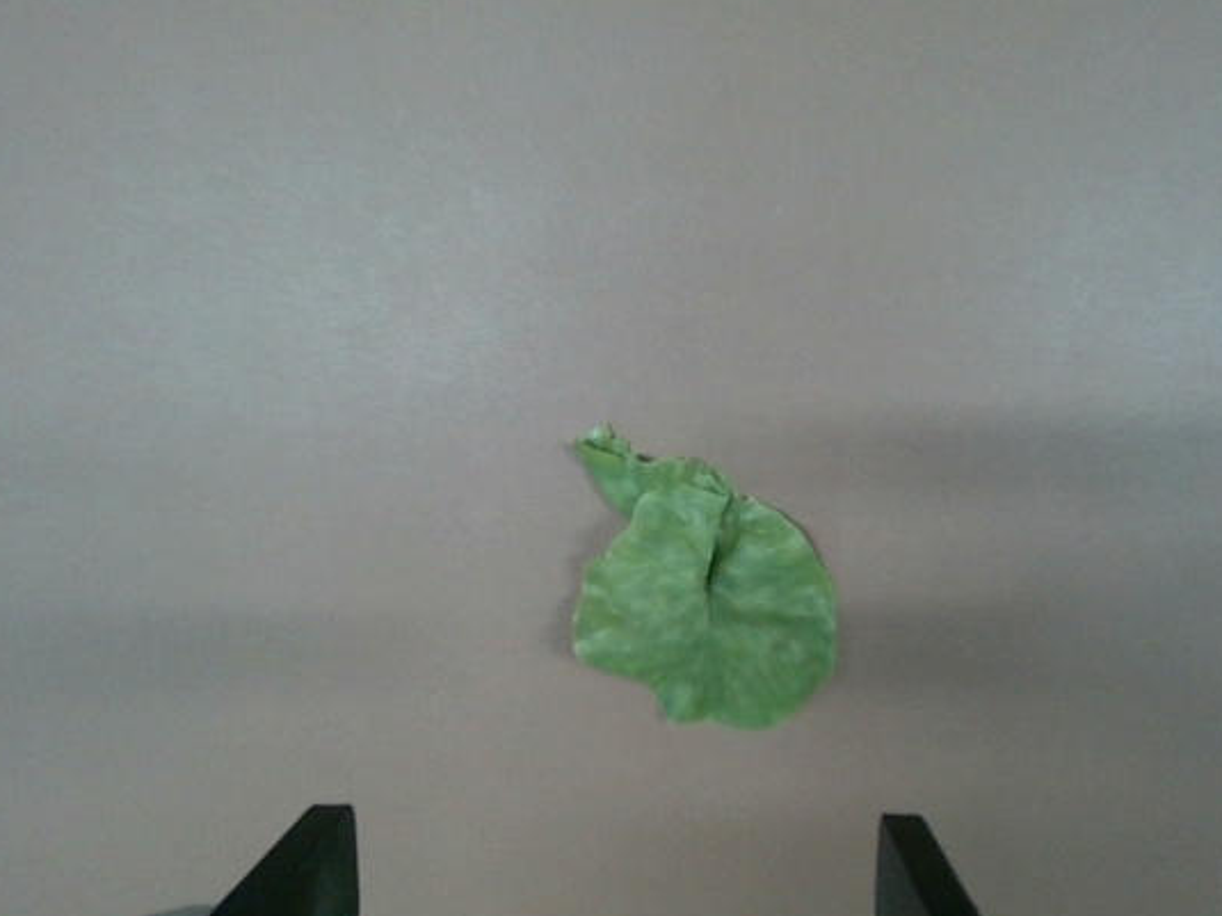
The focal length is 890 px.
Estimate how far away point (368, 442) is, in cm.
36.7
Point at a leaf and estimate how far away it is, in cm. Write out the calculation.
Position in the image: (704, 604)
Edges: (702, 717), (709, 466)
Size in the image = sqrt((709 - 702)^2 + (717 - 466)^2) = 251 px
Real size: about 10.9 cm
Distance from the camera = focal length * real size / size in the image = 890 * 10.9 / 251 = 38.6 cm
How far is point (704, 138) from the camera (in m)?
0.348
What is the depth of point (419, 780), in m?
0.393
